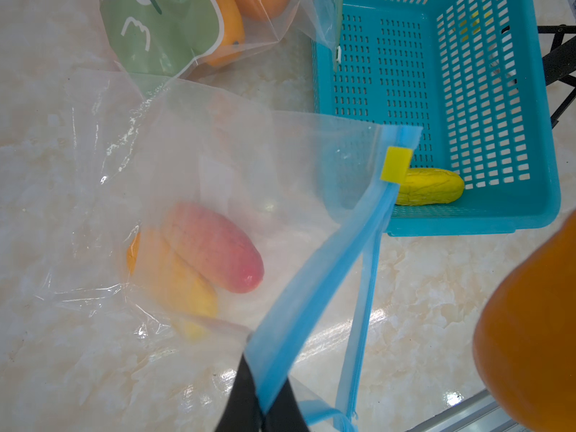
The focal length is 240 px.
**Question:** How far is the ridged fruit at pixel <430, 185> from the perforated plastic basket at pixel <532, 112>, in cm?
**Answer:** 12.4 centimeters

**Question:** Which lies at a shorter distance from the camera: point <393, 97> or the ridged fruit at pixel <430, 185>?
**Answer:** The ridged fruit at pixel <430, 185>

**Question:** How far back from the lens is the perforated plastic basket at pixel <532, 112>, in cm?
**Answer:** 29.8 centimeters

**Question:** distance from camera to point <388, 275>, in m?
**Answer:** 0.347 meters

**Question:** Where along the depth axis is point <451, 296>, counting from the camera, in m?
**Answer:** 0.370 meters

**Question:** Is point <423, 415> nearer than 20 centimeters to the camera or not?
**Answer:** No

